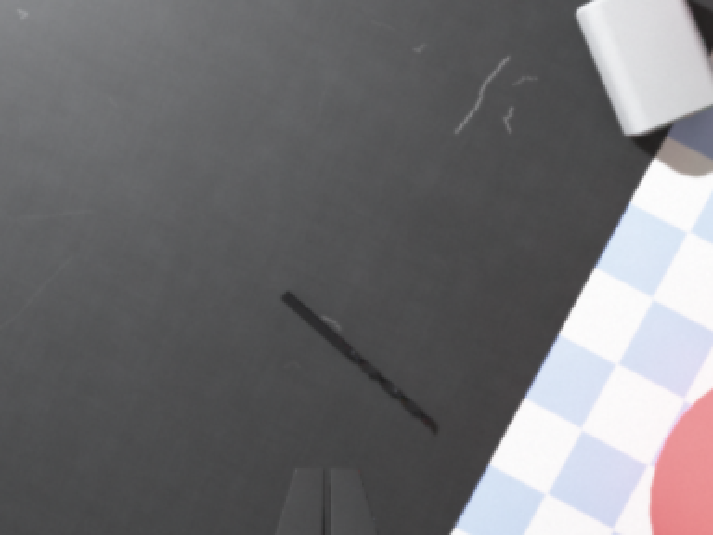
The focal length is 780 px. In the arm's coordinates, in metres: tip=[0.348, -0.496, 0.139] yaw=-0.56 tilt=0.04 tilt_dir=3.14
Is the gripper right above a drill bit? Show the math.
Drill bit: pixel (351, 353)
Where the gripper would land: (340, 352)
Gap right in the picture ~ 0.004 m
Gap up in the picture ~ 0.000 m
Picture right, in the arm's axes = (cos(yaw), sin(yaw)) = (cos(-0.56), sin(-0.56)) = (0.847, -0.531)
Picture up, in the arm's axes = (-sin(yaw), cos(yaw)) = (0.531, 0.847)
Move = gap right * picture right + gap up * picture up = 0.004 * (0.847, -0.531) + 0.000 * (0.531, 0.847) = (0.003, -0.002) m
Goal = tip + move = (0.348, -0.496) + (0.003, -0.002) = (0.351, -0.498) m
Length of the move = sqrt(0.003**2 + (-0.002)**2) = 0.004 m
Lined up (within 0.02 m)? 0.004 < 0.02, so yes
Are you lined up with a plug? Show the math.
Plug: pixel (647, 47)
Where the gripper would land: (340, 352)
Gap right in the picture ~ 0.094 m
Gap up in the picture ~ 0.100 m
Picture right, in the arm's axes = (cos(yaw), sin(yaw)) = (cos(-0.56), sin(-0.56)) = (0.847, -0.531)
Picture up, in the arm's axes = (-sin(yaw), cos(yaw)) = (0.531, 0.847)
Move = gap right * picture right + gap up * picture up = 0.094 * (0.847, -0.531) + 0.100 * (0.531, 0.847) = (0.133, 0.035) m
Goal = tip + move = (0.348, -0.496) + (0.133, 0.035) = (0.481, -0.461) m
Length of the move = sqrt(0.133**2 + 0.035**2) = 0.138 m
Lined up (within 0.02 m)? 0.138 >= 0.02, so no
